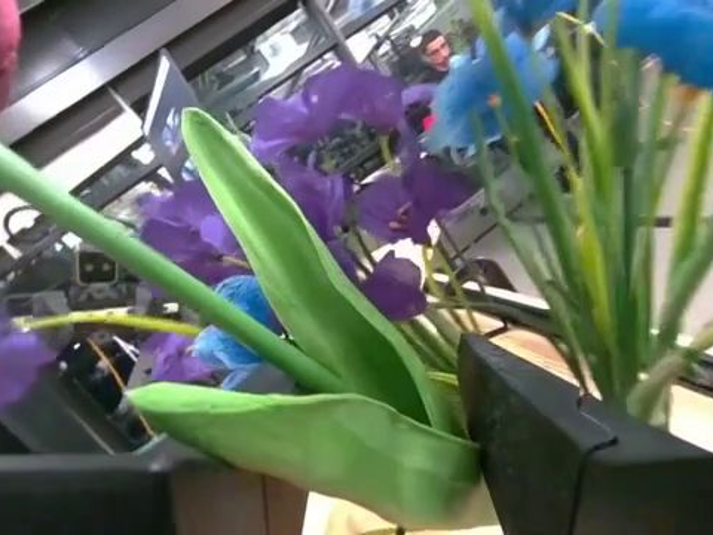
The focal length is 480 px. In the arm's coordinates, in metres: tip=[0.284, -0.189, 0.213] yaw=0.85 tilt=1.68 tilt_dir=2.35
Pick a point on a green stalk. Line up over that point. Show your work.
Green stalk: at (20, 177)
Where the gripper would land: (397, 349)
Gap right in the picture ~ -0.034 m
Gap up in the picture ~ -0.020 m (measured in the arm's xy plane; from this camera angle, the point appears above the landing spot)
Picture right, in the arm's axes = (cos(yaw), sin(yaw)) = (cos(0.85), sin(0.85)) = (0.660, 0.751)
Picture up, in the arm's axes = (-sin(yaw), cos(yaw)) = (-0.751, 0.660)
Move = gap right * picture right + gap up * picture up = -0.034 * (0.660, 0.751) + (-0.020) * (-0.751, 0.660) = (-0.007, -0.039) m
Target = tip + move = (0.284, -0.189) + (-0.007, -0.039) = (0.277, -0.228) m
Length of the move = sqrt((-0.007)**2 + (-0.039)**2) = 0.040 m
Lined up already (within 0.02 m)? 0.040 >= 0.02, so no
